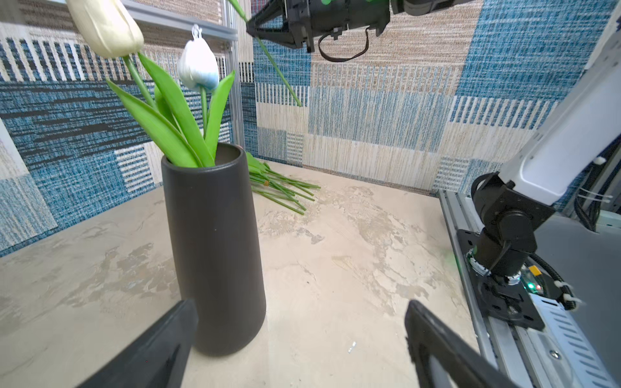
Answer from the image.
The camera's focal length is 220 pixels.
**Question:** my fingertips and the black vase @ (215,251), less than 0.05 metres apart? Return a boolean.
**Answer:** false

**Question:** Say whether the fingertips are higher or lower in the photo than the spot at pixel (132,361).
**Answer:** higher

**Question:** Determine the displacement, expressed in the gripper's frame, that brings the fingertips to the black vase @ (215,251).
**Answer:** left by 0.071 metres, then down by 0.045 metres, then forward by 0.087 metres

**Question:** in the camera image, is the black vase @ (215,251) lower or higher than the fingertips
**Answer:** higher

